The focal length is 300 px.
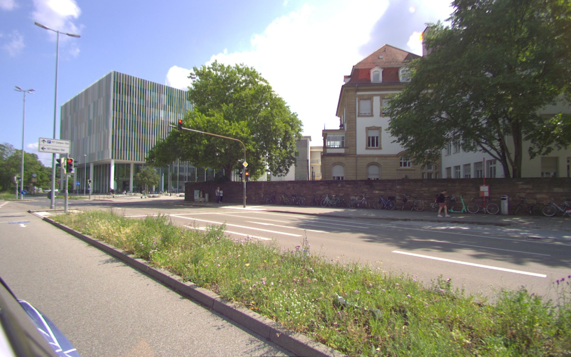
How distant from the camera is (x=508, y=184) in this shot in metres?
18.4

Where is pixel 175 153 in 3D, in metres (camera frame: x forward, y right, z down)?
(33.45, -11.86, -2.66)

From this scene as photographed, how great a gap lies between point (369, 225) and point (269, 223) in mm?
4804

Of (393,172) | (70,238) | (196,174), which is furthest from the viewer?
(196,174)

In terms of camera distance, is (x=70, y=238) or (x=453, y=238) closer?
(x=70, y=238)

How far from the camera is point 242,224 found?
1305 centimetres

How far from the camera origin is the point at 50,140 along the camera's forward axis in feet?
66.5

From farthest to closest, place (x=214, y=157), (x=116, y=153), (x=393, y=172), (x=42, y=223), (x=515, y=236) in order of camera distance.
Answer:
1. (x=116, y=153)
2. (x=393, y=172)
3. (x=214, y=157)
4. (x=42, y=223)
5. (x=515, y=236)

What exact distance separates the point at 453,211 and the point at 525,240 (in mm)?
8880

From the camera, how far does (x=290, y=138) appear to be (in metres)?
32.5

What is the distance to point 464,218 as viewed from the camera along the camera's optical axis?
652 inches

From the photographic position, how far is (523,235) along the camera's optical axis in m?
12.1

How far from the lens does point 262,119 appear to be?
31.1 metres

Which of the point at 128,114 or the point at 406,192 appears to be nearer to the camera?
the point at 406,192

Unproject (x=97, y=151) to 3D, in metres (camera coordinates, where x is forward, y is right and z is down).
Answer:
(72.91, -44.97, -6.11)

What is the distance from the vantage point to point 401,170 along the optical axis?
38.8 meters

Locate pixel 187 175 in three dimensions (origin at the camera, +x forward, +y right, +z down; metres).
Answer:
(77.79, -24.62, -0.49)

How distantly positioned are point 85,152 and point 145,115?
21140 millimetres

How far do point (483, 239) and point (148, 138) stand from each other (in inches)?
3026

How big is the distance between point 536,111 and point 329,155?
1029 inches

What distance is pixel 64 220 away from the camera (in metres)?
11.7

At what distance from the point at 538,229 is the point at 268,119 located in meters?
23.5

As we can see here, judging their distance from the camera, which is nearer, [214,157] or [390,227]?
[390,227]
